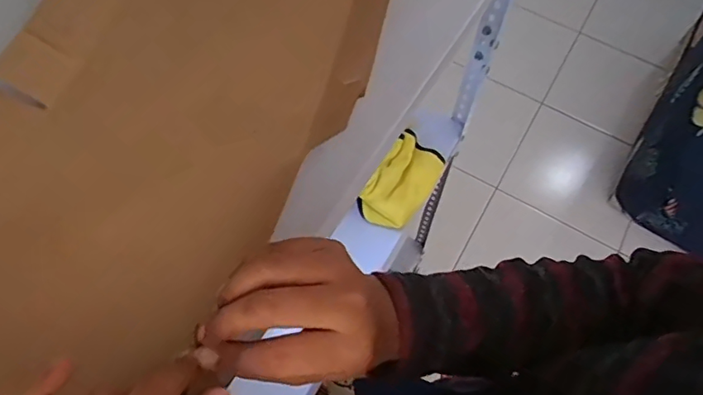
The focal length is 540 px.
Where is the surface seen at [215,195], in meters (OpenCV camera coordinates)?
(-0.106, -0.002, 0.417)

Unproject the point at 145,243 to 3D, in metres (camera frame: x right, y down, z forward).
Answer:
(-0.155, 0.035, 0.404)

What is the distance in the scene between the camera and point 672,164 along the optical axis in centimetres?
137.7

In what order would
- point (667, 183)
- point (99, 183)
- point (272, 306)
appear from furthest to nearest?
1. point (667, 183)
2. point (99, 183)
3. point (272, 306)

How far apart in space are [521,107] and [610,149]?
1.095 feet

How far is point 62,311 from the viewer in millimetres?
374

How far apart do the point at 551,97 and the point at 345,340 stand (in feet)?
6.060

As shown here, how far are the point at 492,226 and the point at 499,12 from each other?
101.6 centimetres

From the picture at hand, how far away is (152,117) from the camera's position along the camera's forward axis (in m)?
0.407

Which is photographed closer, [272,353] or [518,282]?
[272,353]

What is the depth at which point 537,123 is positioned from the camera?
191.6 centimetres

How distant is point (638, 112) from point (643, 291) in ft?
5.092

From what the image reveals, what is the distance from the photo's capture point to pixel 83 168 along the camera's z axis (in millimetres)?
388

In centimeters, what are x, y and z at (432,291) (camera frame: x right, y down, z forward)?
(5.1, 6.0, 34.1)

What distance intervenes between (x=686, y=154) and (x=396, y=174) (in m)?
0.919

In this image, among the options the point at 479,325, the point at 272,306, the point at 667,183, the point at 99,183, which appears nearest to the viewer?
the point at 272,306

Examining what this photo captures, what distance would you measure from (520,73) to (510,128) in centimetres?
19.7

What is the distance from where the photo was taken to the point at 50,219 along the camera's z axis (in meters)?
0.379

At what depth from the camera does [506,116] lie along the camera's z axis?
6.368 feet

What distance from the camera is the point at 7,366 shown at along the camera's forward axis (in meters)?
0.343

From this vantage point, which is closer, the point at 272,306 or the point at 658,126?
the point at 272,306

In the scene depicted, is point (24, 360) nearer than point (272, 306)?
No

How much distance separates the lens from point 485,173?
2.200 metres
